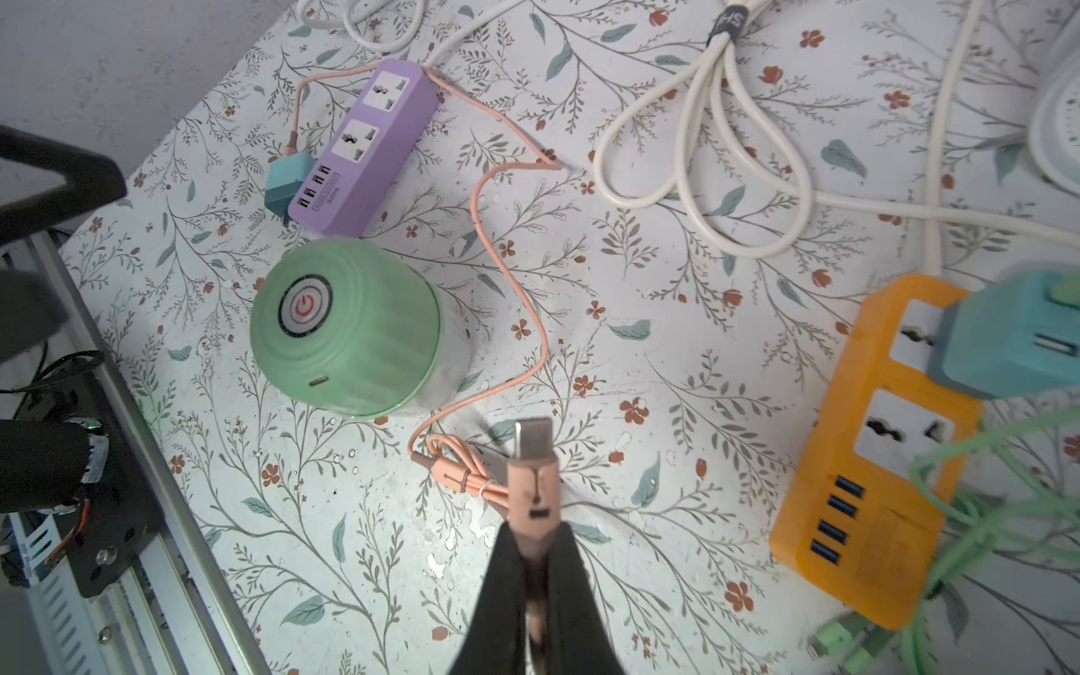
Which wording, farther from or closer to, turns 'the orange power strip at column 856, row 530 is ___ the lens than the purple power strip at column 343, row 190' into an incorrect statement?
farther from
Suppose the robot spins its wrist half a turn around the camera's viewing axis. Would the mint green grinder then appear right or left of the orange power strip at column 856, row 530?
right
Sweeping across the image from its right edge, which of the purple power strip at column 343, row 190 or the orange power strip at column 856, row 530 would the gripper draw level with first?
the orange power strip
Would a depth camera at this viewpoint give the purple power strip at column 343, row 190 a greater depth reading than the mint green grinder?
yes
Counting pixel rows from the top of the image, which of the orange power strip at column 856, row 530 or the mint green grinder has the higher row index?
the orange power strip
